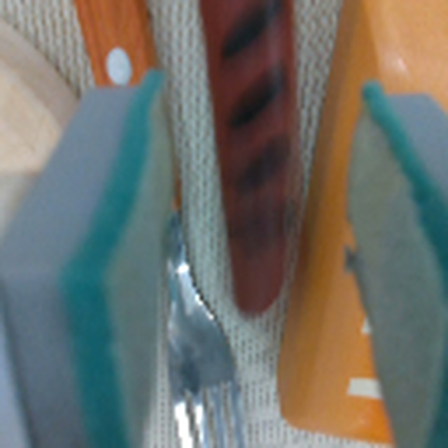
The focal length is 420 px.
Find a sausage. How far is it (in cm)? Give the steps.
Location: (250, 61)
Edge pixels: (219, 157), (289, 154)
Size in pixels = √((289 - 219)² + (157 - 154)²) = 70 px
Physical size ≈ 1.7 cm
Distance = focal length · physical size / size in pixels = 420 · 1.7 / 70 = 10.2 cm
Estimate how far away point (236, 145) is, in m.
0.102
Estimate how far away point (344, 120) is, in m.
0.101
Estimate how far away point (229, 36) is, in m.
0.094
